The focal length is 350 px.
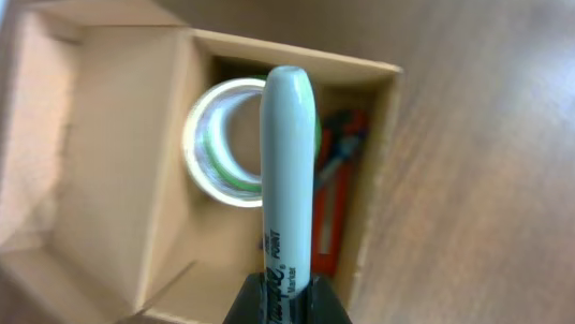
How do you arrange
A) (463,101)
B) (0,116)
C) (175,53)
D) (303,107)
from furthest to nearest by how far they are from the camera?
(0,116) > (463,101) > (175,53) > (303,107)

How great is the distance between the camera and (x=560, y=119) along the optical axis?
29.8 centimetres

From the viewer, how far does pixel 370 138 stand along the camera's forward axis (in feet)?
0.948

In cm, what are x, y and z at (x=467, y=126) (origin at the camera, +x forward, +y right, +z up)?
(30.5, 15.8, 3.2)

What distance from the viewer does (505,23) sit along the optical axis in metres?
0.297

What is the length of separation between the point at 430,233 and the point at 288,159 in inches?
10.99

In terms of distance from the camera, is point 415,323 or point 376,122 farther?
point 415,323

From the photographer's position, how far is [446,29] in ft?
0.989

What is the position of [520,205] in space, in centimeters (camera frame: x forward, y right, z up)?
(30.5, 20.7, -3.9)

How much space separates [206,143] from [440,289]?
0.245 meters

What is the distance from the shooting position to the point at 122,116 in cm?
26.3

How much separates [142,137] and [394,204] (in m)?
0.218

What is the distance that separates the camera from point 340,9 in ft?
1.008

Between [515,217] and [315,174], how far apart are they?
0.182 metres

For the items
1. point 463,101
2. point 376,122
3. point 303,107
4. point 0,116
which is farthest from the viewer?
point 0,116

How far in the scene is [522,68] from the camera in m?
0.298

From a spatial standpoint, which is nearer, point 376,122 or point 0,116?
point 376,122

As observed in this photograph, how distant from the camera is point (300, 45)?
12.27 inches

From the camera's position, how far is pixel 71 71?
0.954 ft

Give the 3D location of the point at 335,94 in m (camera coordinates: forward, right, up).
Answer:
(0.309, 0.042, 0.059)

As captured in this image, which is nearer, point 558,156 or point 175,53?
point 175,53

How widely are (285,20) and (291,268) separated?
27.4cm
